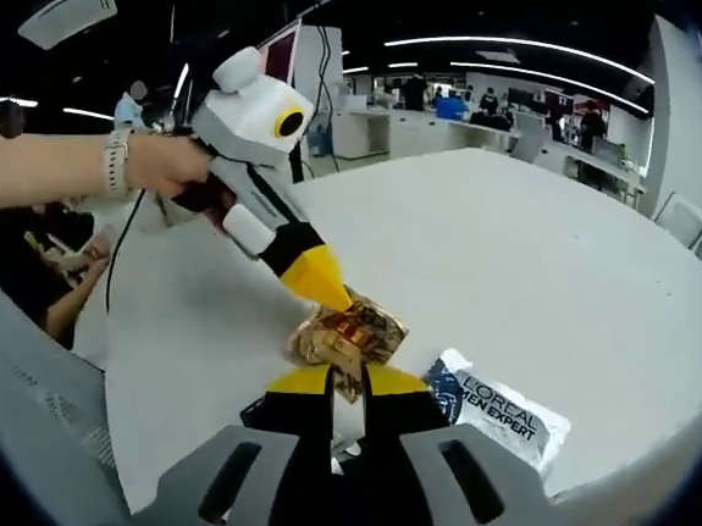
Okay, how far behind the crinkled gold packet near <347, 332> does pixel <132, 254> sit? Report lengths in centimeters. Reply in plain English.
Relative to the camera, pixel <132, 254> is deeper than the crinkled gold packet near <347, 332> by 15.2 centimetres.
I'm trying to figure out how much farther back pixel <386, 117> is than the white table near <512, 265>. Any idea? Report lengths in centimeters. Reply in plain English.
From the camera, pixel <386, 117> is more distant than the white table near <512, 265> by 296.3 centimetres.
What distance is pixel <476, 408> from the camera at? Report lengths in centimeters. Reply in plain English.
From the lens, pixel <476, 408> is about 13.0 centimetres away.
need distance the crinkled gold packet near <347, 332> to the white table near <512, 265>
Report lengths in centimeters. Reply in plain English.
Straight-line distance, the crinkled gold packet near <347, 332> to the white table near <512, 265>: 21.7 centimetres.
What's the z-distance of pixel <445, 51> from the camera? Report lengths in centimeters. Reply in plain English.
Relative to the camera, pixel <445, 51> sits at a depth of 388.7 centimetres.
